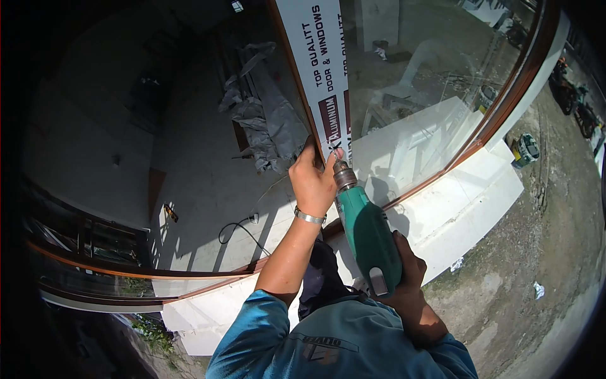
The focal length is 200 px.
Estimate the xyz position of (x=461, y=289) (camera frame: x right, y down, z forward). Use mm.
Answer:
(1153, 847, 1113)

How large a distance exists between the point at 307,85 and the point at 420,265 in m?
0.267

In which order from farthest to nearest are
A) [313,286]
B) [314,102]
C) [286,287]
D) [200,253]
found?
1. [200,253]
2. [313,286]
3. [286,287]
4. [314,102]

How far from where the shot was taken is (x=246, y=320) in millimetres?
228

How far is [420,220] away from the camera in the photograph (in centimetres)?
113.9

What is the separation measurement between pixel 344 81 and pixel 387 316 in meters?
0.470

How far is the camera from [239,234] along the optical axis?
1.282m

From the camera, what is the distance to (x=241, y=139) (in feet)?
5.203

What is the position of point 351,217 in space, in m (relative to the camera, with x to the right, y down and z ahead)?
(0.037, 0.038, 0.233)

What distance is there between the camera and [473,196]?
1.180 m

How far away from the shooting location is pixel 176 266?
1.203 meters

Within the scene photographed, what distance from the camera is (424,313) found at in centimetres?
25.2

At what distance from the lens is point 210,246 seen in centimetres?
126.0

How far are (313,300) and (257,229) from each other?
853 mm

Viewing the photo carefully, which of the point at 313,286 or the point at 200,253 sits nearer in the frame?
the point at 313,286

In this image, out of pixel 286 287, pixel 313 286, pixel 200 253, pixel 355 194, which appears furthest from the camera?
pixel 200 253

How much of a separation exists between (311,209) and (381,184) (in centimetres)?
105.5

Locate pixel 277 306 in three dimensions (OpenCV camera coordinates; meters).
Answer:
(-0.072, 0.198, 0.270)

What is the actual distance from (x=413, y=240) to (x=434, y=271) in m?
0.342

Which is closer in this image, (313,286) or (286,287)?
(286,287)

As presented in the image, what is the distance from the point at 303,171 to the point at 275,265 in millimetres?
169

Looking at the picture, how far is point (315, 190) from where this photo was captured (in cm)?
29.2
